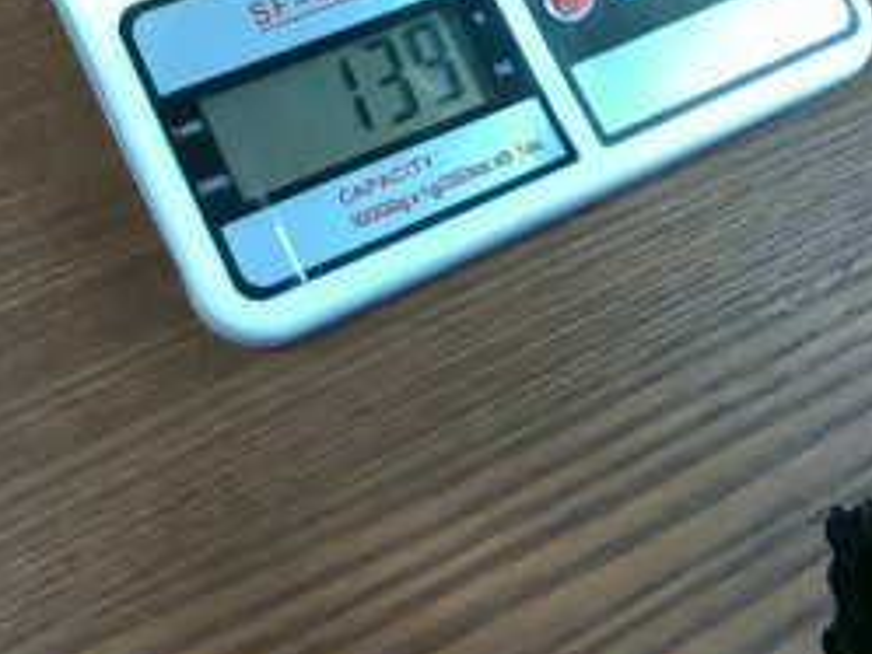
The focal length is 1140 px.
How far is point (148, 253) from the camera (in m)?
0.202
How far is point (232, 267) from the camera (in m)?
0.187
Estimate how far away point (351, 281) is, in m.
0.190
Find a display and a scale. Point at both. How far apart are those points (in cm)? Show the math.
Display: at (390, 85), depth ≈ 20.2 cm
Scale: at (432, 19), depth ≈ 20.8 cm
Difference across the image ≈ 1.5 cm
Depth difference = 20.8 - 20.2 = 0.6 cm
Total distance = √(difference across the image² + depth difference²) = √(1.5² + 0.6²) = 1.6 cm
